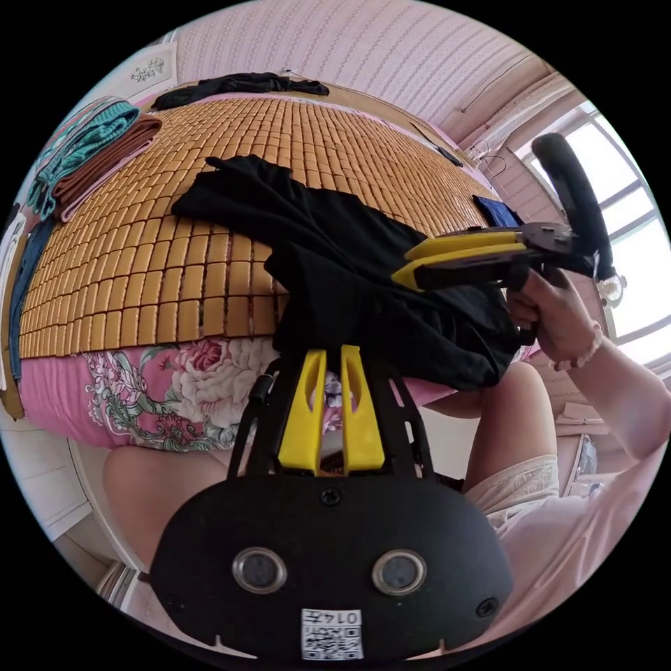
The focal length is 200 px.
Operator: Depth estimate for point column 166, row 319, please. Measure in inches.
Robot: About 6.8 in
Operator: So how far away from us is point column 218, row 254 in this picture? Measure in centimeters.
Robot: About 20.6 cm
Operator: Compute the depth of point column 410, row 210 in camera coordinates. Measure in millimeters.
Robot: About 381 mm
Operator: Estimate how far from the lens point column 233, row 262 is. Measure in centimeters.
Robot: About 21.1 cm
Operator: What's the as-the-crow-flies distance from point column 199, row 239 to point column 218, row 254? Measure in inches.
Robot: About 1.7 in
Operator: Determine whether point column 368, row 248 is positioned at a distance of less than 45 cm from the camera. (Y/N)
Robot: Y
